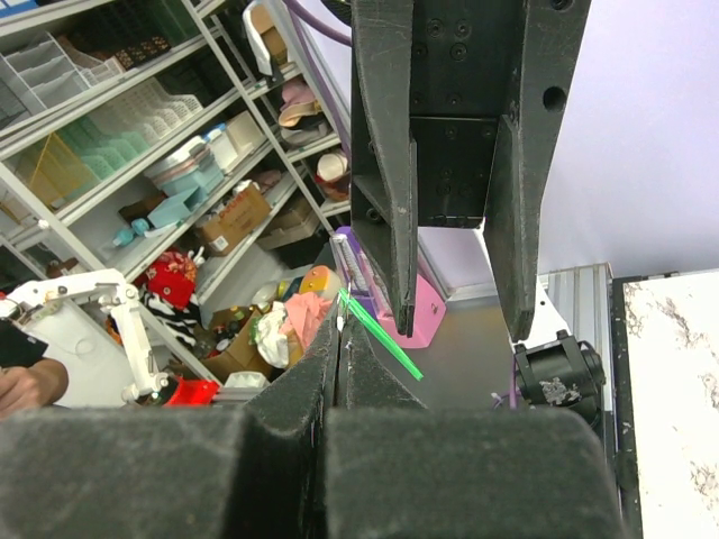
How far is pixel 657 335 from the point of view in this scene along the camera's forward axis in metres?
0.589

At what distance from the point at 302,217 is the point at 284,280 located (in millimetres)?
404

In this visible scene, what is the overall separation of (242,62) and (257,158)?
0.542 meters

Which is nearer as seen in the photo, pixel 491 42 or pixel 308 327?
pixel 491 42

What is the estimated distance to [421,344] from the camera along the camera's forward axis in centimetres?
79.3

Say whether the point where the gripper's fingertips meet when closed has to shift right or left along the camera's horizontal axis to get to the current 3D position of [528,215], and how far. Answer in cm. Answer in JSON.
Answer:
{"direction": "right", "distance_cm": 5.9}

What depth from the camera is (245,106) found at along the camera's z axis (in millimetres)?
2610

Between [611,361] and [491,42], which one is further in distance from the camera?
[611,361]

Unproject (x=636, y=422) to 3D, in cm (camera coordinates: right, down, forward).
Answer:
(32.5, 17.9, 51.7)

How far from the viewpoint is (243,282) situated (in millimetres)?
2720

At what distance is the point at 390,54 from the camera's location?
0.146 m

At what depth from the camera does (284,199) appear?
264.0 cm

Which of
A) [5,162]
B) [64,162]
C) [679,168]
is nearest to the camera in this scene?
[679,168]

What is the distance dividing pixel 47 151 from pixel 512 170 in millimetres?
2081

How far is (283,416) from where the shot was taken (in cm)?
7.4

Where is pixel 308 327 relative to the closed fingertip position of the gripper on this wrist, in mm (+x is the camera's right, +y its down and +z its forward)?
(-245, 237, 1899)

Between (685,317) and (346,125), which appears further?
(346,125)

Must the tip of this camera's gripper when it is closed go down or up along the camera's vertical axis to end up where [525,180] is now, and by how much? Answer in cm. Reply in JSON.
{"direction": "up", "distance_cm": 5.0}

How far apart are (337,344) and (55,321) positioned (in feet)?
7.382

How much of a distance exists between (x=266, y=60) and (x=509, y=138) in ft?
8.011

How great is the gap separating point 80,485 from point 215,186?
2.380m

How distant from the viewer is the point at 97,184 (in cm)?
179.6

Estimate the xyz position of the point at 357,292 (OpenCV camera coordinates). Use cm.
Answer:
(-0.9, 4.1, 89.3)

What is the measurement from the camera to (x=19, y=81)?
5.499 ft

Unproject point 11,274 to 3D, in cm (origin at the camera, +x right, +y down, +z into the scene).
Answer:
(-150.0, 1.1, 186.3)

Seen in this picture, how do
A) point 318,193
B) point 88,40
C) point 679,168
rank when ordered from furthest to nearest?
point 318,193
point 88,40
point 679,168

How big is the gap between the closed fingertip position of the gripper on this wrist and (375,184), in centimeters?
6.4
